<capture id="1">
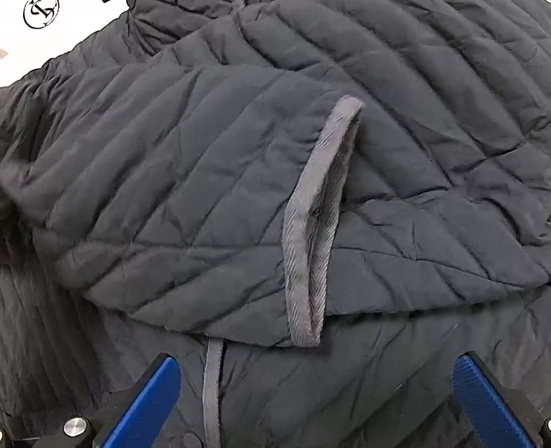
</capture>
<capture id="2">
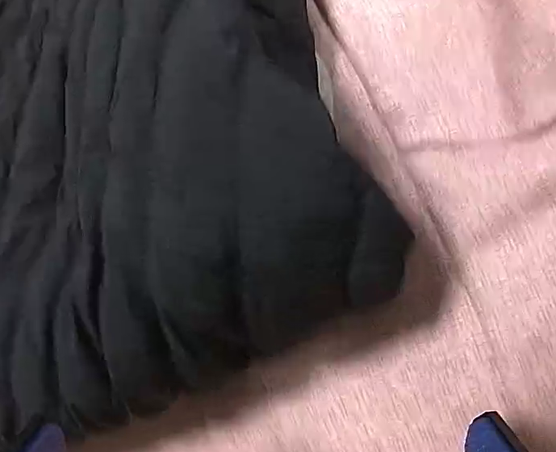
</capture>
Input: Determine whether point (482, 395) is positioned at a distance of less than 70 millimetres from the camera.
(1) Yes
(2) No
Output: (2)
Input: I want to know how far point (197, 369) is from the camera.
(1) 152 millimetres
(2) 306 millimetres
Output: (1)
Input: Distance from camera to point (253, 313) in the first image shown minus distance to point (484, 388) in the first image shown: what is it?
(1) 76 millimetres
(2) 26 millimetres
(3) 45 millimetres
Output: (1)
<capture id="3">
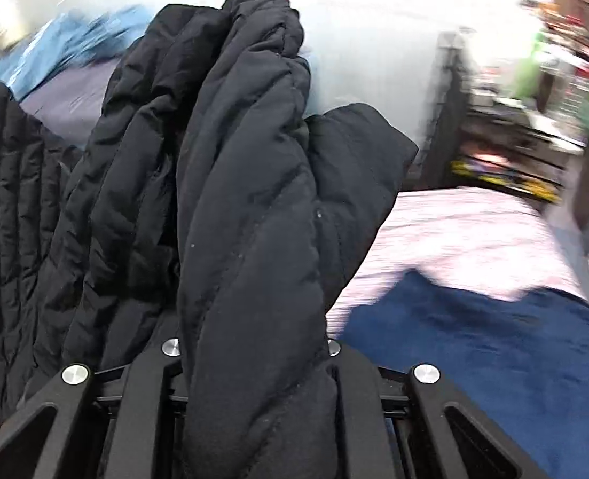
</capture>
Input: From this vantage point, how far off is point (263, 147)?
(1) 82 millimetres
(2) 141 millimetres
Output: (1)
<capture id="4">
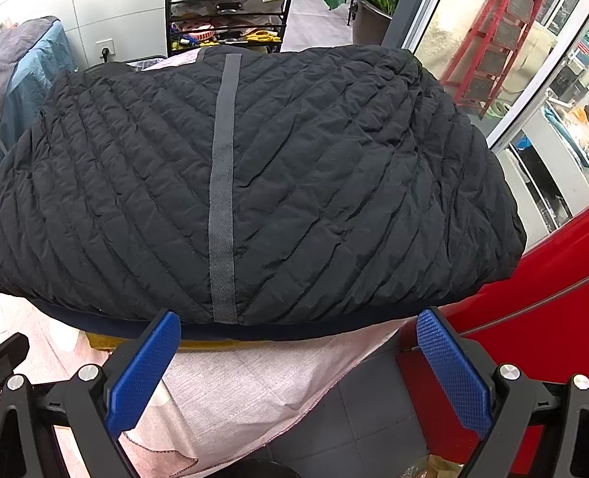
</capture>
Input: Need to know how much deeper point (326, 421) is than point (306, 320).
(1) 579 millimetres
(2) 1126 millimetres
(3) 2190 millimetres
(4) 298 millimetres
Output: (1)
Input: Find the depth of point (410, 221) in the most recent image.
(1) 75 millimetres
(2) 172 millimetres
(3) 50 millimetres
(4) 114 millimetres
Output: (2)
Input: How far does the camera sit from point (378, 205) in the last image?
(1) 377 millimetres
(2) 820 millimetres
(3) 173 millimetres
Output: (3)
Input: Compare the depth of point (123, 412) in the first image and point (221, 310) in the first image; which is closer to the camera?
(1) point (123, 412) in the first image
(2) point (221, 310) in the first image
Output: (1)
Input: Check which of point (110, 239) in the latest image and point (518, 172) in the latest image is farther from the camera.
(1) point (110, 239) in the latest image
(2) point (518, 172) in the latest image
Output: (2)
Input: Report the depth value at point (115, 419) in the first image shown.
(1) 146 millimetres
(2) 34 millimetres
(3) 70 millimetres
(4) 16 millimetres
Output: (3)
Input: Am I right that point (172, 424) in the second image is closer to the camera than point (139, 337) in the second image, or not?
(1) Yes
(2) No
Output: (2)
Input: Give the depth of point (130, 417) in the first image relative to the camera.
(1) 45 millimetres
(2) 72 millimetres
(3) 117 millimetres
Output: (2)
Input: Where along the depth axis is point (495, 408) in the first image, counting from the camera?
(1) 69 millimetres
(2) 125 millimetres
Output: (1)
